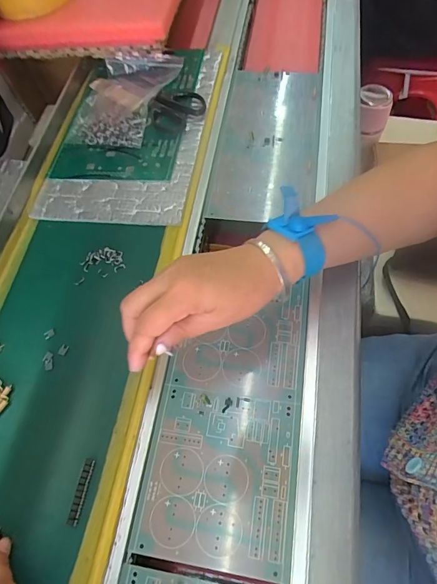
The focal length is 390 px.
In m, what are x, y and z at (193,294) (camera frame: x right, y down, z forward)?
(-0.017, 0.002, 0.267)

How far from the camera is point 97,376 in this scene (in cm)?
36.0

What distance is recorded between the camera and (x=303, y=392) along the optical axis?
13.43 inches

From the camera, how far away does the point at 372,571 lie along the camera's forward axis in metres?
0.390

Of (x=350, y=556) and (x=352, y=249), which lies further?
(x=352, y=249)

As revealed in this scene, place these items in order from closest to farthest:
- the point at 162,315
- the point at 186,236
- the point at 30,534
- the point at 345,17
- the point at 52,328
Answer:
1. the point at 162,315
2. the point at 30,534
3. the point at 52,328
4. the point at 186,236
5. the point at 345,17

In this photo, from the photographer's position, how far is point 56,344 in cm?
37.0

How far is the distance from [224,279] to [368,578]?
0.349m

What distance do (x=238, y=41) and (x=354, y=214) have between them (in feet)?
1.261

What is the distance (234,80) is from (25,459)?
526 mm

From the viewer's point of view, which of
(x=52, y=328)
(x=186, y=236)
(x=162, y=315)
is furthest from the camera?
(x=186, y=236)

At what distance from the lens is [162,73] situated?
518mm

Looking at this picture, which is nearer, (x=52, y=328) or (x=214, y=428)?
(x=214, y=428)

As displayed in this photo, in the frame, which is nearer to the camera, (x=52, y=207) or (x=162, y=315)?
(x=162, y=315)

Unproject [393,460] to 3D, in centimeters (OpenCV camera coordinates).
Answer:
(16.5, 15.9, 36.6)

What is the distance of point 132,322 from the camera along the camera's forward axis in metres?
0.287

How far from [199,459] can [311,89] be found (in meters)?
0.483

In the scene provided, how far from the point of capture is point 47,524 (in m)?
0.303

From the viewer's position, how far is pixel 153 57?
0.518 m

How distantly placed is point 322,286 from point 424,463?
17.6cm

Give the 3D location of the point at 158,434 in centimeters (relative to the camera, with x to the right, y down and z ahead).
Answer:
(-5.2, 12.3, 33.5)

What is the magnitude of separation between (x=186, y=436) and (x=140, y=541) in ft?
0.275

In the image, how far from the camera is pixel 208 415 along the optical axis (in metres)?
0.339
